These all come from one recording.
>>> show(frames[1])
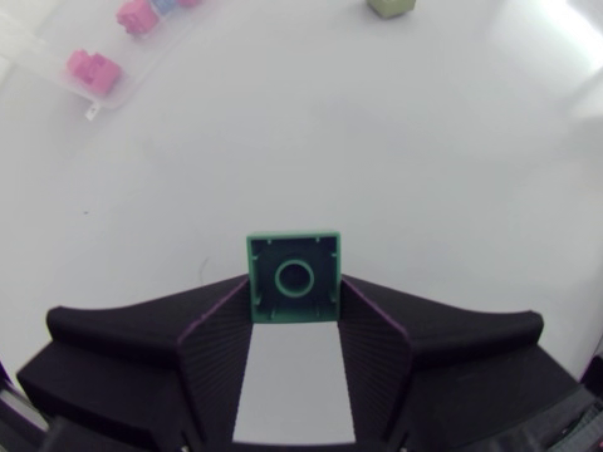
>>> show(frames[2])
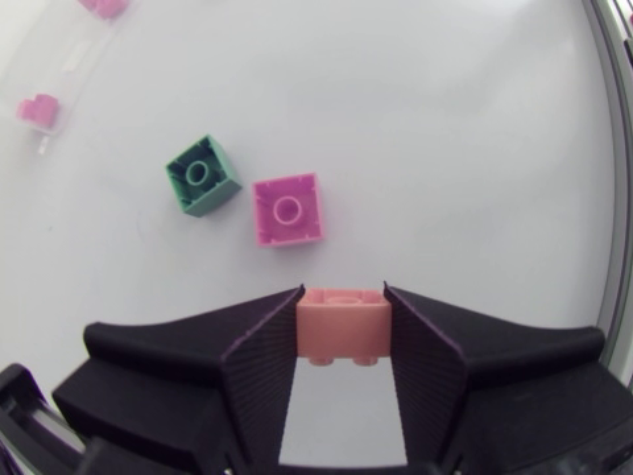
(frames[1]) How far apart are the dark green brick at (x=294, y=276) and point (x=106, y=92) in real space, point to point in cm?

23.9 centimetres

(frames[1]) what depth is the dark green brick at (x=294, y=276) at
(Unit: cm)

10.0 centimetres

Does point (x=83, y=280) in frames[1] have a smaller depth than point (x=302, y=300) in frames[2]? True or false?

False

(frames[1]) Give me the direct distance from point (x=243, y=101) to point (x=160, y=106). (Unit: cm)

7.0 centimetres

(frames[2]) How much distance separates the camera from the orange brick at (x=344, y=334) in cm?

9.2 centimetres

